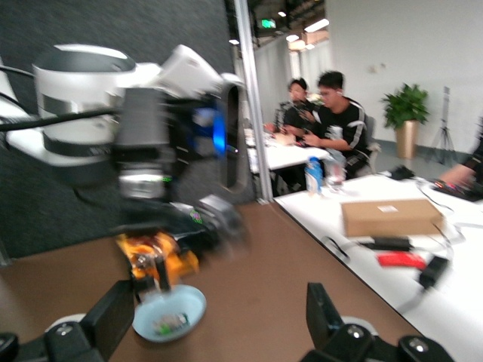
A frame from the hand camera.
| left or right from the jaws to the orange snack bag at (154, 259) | left |
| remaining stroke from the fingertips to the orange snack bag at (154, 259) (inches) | 1.0 |
